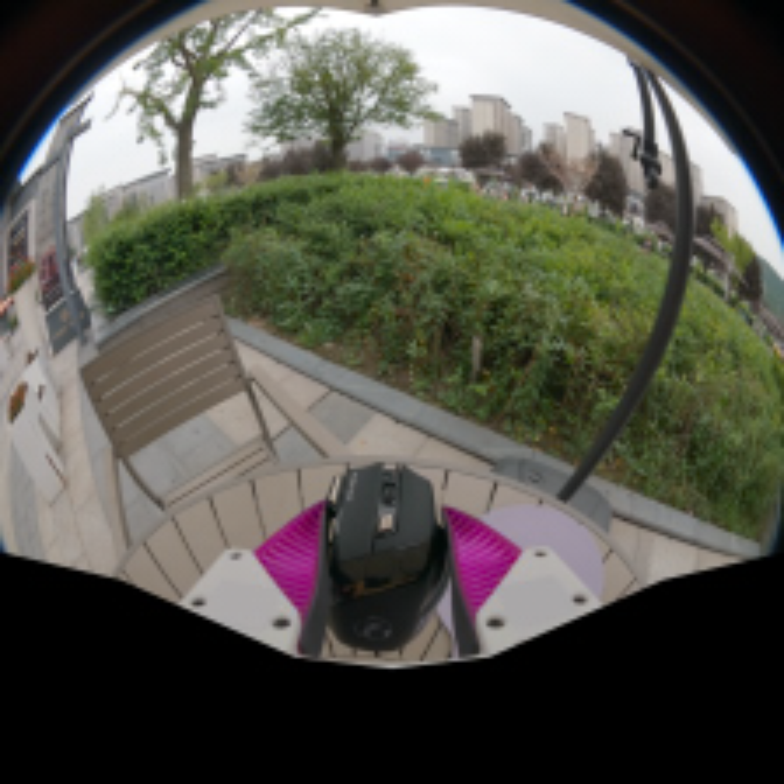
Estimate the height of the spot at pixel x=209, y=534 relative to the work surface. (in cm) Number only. 0.0
